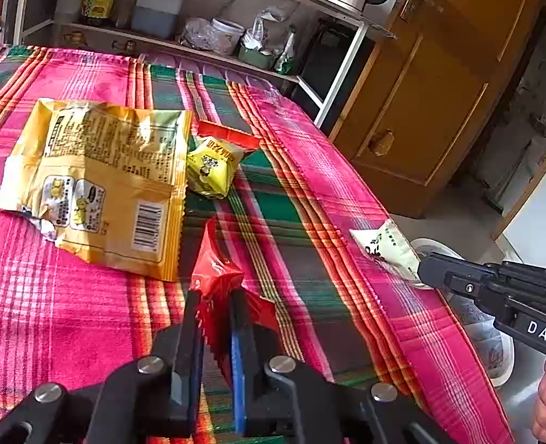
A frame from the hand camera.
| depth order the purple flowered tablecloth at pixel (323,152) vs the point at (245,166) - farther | Not in view. |
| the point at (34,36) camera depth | 0.743m. |
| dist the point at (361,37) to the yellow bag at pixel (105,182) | 0.983m. |
